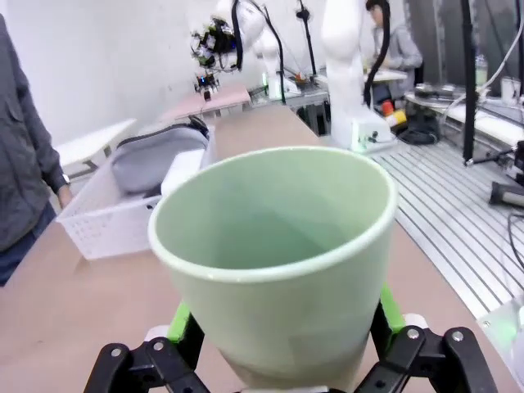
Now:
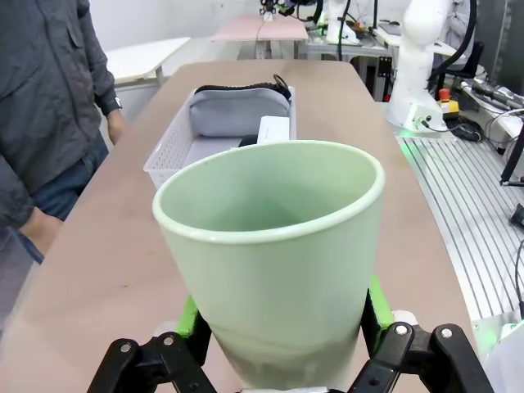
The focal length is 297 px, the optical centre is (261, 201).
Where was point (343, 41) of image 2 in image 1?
[286, 95]
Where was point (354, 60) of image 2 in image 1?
[303, 113]
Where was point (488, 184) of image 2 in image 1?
[455, 177]
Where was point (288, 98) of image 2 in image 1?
[206, 134]
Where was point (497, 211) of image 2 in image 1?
[472, 198]
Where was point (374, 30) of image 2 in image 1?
[315, 78]
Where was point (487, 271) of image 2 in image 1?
[480, 260]
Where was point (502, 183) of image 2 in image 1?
[466, 165]
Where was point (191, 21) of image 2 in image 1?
[144, 109]
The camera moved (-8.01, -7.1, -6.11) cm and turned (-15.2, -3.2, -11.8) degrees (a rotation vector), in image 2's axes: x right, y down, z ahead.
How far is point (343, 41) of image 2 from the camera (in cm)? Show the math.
In image 1: (286, 95)
Lens distortion: too large to triangulate
Depth ≈ 161.0 cm
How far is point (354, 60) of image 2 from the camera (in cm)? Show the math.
In image 1: (303, 113)
Lens distortion: too large to triangulate
Depth ≈ 194.0 cm
